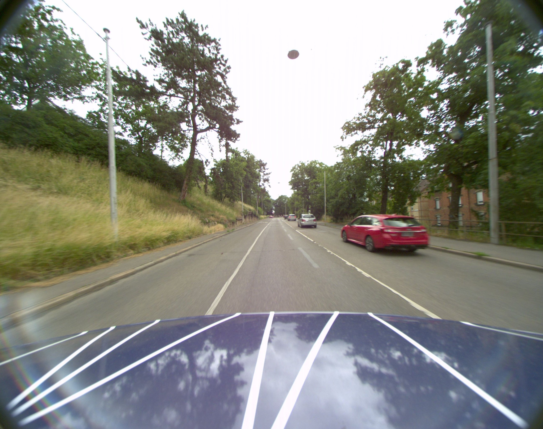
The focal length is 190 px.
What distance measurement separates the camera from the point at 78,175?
13906 millimetres

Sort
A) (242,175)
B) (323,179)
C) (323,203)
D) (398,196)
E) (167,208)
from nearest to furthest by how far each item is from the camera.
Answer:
(398,196), (167,208), (242,175), (323,203), (323,179)

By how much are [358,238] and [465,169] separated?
26.6 feet

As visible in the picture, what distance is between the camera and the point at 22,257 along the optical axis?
4.52 meters

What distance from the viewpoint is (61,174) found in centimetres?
1381

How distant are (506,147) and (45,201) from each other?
2372cm

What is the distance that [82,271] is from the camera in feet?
19.1

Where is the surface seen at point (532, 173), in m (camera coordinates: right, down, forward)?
(10.25, -1.69, 7.52)

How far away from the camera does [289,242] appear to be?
36.8ft

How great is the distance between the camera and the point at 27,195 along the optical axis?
28.3 ft

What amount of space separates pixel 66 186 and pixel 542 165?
78.4 ft

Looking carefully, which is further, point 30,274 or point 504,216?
point 504,216

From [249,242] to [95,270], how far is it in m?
7.06

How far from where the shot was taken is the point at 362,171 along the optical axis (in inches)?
748

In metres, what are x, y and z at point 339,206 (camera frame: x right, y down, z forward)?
(9.35, -1.49, 26.79)

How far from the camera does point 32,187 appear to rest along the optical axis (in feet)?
34.8

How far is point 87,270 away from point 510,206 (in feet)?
50.9

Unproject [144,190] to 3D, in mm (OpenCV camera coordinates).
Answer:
(-12105, -2440, 17971)

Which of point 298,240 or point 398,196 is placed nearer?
point 298,240

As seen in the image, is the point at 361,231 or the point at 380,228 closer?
the point at 380,228

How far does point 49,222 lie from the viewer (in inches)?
253

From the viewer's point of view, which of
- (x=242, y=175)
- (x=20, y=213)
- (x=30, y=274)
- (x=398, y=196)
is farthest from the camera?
(x=242, y=175)

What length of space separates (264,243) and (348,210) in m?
16.6
